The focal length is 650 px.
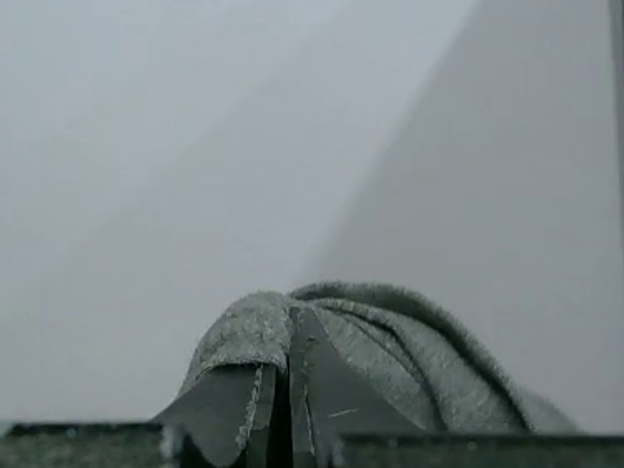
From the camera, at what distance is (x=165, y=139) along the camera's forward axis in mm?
499

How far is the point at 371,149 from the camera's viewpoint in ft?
1.69

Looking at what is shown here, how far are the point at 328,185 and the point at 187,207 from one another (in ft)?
0.37

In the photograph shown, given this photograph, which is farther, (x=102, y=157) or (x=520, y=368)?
(x=520, y=368)

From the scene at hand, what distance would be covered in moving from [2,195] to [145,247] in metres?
0.12

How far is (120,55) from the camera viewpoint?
0.48 meters

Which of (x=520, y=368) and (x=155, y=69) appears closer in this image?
(x=155, y=69)

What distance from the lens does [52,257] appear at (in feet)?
1.69

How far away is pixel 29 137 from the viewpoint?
48.8 centimetres

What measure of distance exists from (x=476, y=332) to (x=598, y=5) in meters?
0.28

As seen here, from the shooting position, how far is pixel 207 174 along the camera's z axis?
50.9cm

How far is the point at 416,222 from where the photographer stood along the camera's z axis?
0.54 m

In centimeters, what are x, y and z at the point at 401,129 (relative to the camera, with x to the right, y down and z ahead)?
(6.9, -8.1, 51.4)

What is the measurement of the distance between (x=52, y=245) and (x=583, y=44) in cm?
44.5

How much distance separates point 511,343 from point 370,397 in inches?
20.72

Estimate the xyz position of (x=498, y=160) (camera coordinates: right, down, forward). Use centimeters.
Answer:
(14.9, -5.8, 52.9)

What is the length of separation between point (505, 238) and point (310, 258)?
0.537 feet

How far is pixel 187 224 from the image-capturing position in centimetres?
51.8

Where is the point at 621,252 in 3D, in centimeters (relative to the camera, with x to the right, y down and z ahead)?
(26.3, 1.6, 56.0)

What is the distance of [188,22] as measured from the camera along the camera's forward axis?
1.569 ft
